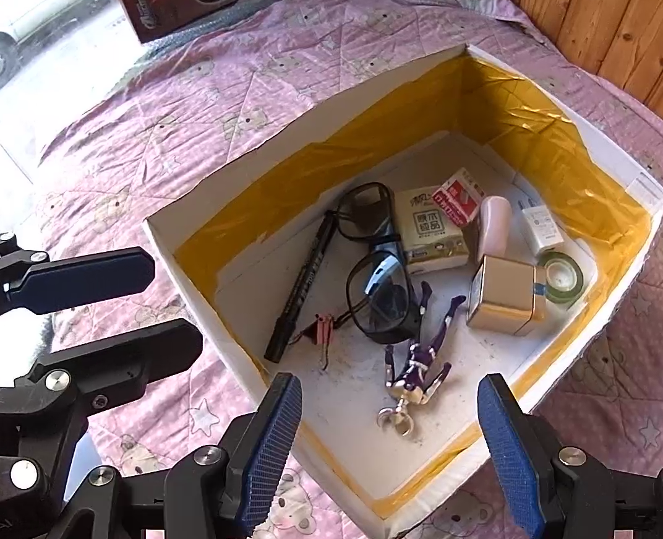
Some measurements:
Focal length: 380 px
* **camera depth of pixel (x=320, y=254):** 32.2 cm
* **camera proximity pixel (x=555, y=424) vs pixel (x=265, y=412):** pixel (x=265, y=412)
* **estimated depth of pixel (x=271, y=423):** 9.2 cm
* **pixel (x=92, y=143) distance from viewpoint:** 45.2 cm
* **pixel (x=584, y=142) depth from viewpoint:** 24.8 cm
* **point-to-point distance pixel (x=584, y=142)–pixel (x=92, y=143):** 59.4 cm
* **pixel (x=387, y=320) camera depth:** 28.5 cm
